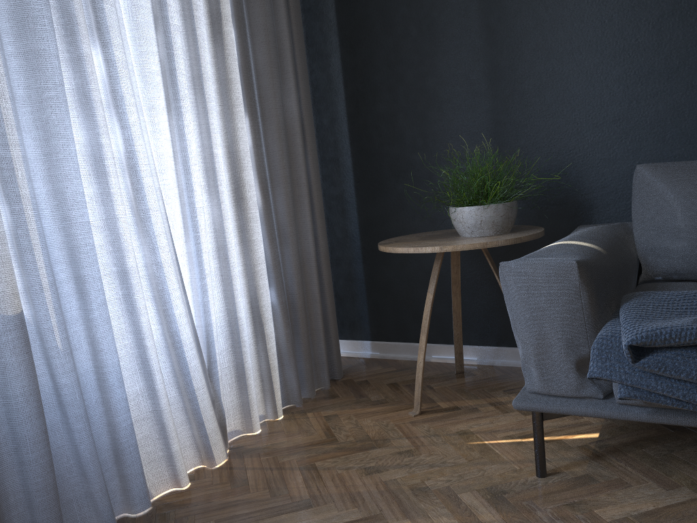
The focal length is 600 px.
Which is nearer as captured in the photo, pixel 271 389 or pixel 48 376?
pixel 48 376

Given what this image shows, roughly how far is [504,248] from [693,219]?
80 cm

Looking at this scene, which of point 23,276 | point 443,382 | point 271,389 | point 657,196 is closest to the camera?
point 23,276

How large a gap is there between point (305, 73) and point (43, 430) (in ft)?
5.41

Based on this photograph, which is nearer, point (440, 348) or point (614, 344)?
point (614, 344)

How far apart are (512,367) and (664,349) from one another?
119 cm

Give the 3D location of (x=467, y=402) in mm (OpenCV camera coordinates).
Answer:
(437, 481, 2219)

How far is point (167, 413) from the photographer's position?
1.74m

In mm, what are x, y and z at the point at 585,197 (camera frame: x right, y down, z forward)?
(908, -283, 2310)

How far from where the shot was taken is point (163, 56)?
6.00ft

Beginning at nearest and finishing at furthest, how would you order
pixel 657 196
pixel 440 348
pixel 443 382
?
pixel 657 196 < pixel 443 382 < pixel 440 348

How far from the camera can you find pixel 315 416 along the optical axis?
2.24 metres

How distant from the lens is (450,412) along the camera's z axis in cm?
214

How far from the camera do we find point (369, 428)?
208cm

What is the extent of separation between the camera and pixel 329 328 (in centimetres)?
259

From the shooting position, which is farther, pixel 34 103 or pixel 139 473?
pixel 139 473

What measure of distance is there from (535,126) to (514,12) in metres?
0.44

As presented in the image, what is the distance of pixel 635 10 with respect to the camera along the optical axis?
2.12m

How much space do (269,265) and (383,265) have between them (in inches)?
28.3

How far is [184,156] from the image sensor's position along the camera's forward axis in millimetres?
1877

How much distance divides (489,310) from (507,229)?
60 centimetres

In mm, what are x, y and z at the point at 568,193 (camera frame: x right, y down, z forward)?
(851, -303, 2340)

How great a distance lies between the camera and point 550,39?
2274 mm
